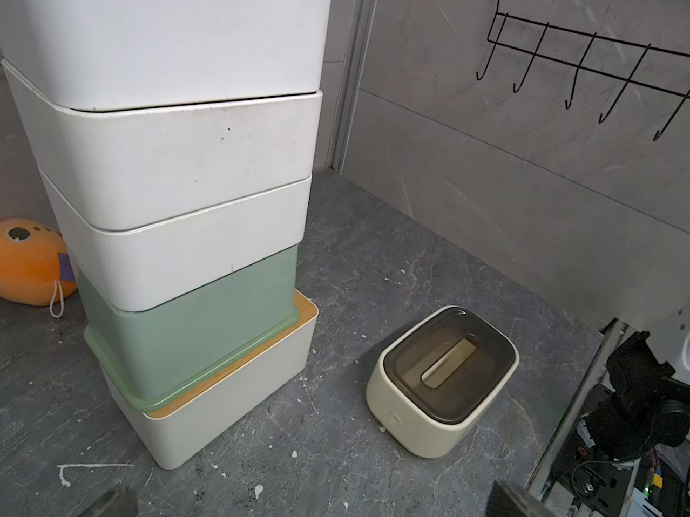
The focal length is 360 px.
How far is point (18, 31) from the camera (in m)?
0.173
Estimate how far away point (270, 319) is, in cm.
37.8
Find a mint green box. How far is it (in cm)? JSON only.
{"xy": [159, 348], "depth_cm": 28.1}
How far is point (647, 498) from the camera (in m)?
0.425
